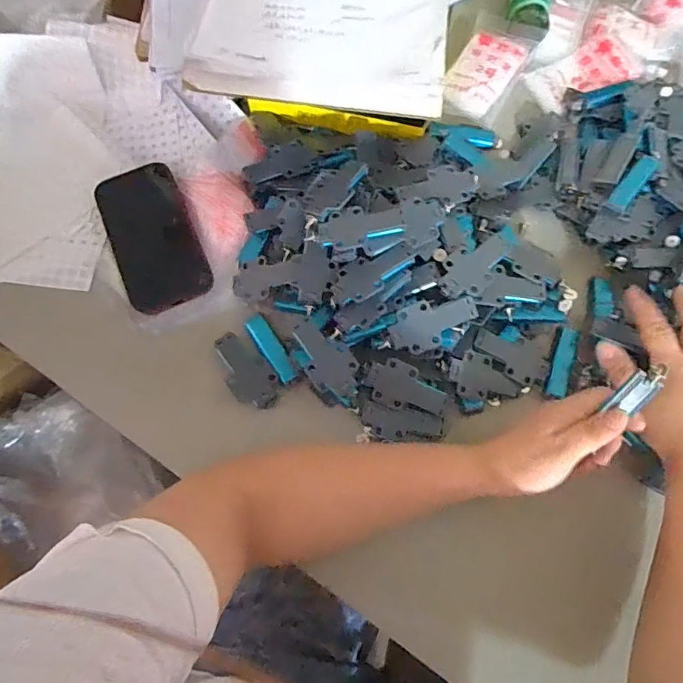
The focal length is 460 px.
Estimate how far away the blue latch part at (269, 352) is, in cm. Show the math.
Opposite edges: (250, 317), (292, 382)
Real size ≈ 7.3 cm
Size in pixels = √((292 - 250)² + (382 - 317)²) = 77 px
Distance from the camera = focal length × real size / size in pixels = 460 × 7.3 / 77 = 43.6 cm
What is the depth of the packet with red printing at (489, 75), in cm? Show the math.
Opposite edges: (514, 21), (460, 120)
Real size ≈ 13.6 cm
Size in pixels = √((514 - 460)² + (120 - 21)²) = 113 px
Distance from the camera = focal length × real size / size in pixels = 460 × 13.6 / 113 = 55.4 cm
